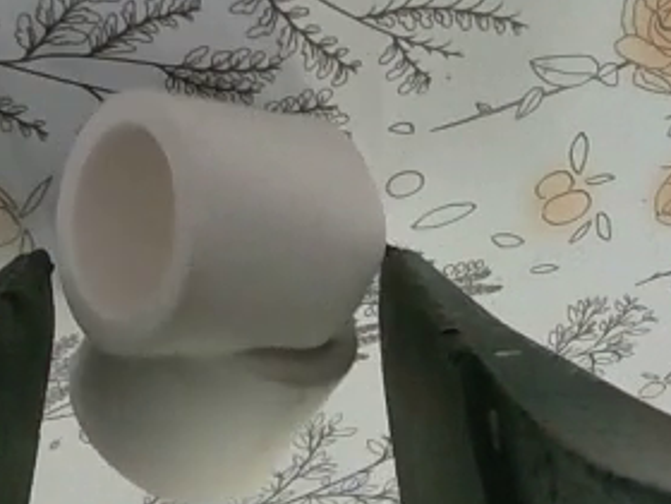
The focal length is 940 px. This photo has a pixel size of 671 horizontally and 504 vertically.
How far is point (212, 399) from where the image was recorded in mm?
134

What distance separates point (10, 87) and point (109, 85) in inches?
0.57

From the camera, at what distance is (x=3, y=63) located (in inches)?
5.08

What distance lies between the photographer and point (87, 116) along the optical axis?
0.14m

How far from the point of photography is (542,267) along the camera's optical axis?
0.18m

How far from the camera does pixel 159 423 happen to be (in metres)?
0.13

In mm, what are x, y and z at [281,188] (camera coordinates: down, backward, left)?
(-8, -124, 7)

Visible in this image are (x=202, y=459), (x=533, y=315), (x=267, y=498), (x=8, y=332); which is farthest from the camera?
(x=267, y=498)

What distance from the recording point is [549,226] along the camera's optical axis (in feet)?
0.58

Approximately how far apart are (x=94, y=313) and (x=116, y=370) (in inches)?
0.40

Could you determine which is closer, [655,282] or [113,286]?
[113,286]

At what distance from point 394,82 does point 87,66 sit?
0.05m

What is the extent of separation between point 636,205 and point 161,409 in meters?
0.10

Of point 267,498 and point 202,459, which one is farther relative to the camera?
point 267,498

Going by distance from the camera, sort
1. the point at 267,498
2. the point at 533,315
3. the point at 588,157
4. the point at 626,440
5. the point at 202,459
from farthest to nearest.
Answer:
the point at 267,498, the point at 533,315, the point at 588,157, the point at 202,459, the point at 626,440

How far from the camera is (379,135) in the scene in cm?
15.4

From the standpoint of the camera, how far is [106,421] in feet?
0.44

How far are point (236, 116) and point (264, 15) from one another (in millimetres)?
18

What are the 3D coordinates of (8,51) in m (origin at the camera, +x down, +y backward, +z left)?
(-0.028, -0.128, 0.047)

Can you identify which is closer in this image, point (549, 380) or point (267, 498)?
point (549, 380)

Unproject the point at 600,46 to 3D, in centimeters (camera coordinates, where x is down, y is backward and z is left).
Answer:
(-3.3, -15.2, -4.2)

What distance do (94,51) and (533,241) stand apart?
0.09 meters

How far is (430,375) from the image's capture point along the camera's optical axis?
11.7cm
